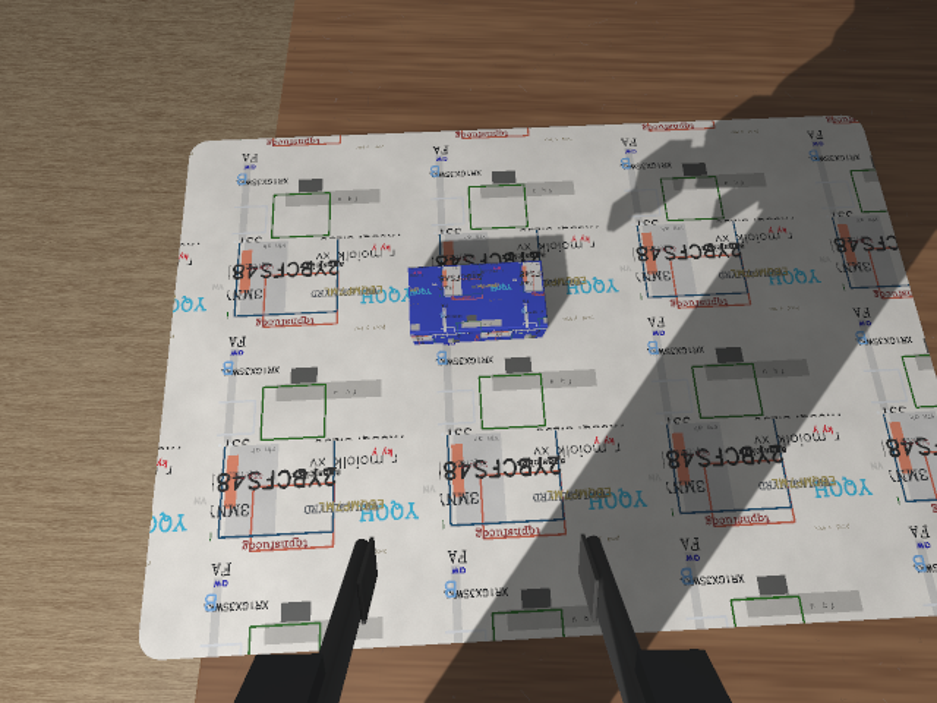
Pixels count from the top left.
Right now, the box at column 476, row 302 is 20.8 centimeters from the gripper tips.
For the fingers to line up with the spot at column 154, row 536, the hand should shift 21.5 centimeters to the left.
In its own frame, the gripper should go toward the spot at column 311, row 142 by 13.5 centimeters to the left and 14.8 centimeters up.
